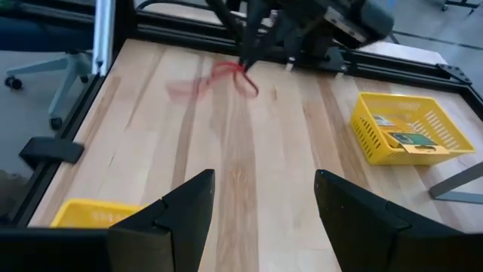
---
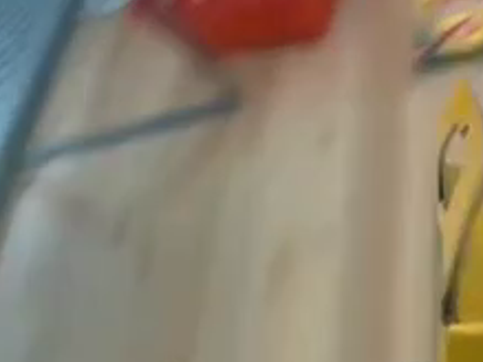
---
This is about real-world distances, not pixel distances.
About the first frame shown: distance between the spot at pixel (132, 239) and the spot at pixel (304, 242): 10.8 inches
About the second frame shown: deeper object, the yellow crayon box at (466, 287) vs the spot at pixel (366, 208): the spot at pixel (366, 208)
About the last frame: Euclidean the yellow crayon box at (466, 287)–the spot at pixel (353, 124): 15.5 inches
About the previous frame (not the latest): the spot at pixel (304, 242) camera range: 11.0 inches
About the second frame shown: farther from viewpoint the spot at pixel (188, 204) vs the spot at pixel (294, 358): the spot at pixel (188, 204)
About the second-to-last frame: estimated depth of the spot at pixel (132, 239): 1.7 inches
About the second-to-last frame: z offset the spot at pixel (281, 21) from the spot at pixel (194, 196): 4.9 inches
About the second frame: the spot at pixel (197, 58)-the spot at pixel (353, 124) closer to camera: the spot at pixel (353, 124)
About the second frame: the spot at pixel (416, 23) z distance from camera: 19.5 inches
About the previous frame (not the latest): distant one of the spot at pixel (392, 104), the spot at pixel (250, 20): the spot at pixel (392, 104)
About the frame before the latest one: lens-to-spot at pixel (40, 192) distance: 10.2 inches
